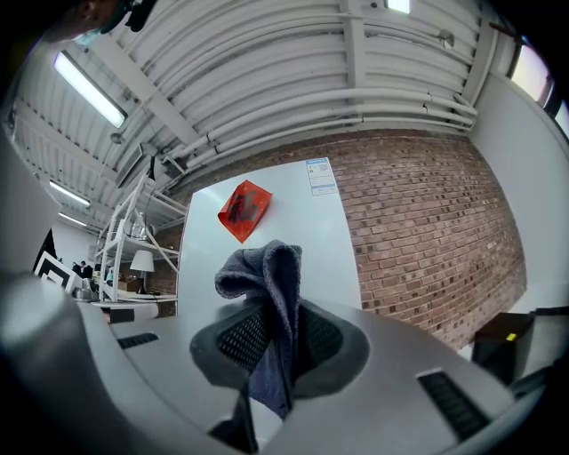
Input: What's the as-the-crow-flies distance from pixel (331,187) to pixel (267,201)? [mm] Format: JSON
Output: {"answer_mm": 174}
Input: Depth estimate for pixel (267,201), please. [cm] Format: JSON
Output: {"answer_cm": 34.7}
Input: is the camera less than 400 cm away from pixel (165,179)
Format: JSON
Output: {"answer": true}
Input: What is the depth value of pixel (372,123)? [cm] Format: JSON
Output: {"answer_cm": 105.9}
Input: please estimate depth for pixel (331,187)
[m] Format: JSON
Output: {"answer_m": 0.337}
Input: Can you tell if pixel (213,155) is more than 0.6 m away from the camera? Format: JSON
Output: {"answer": true}
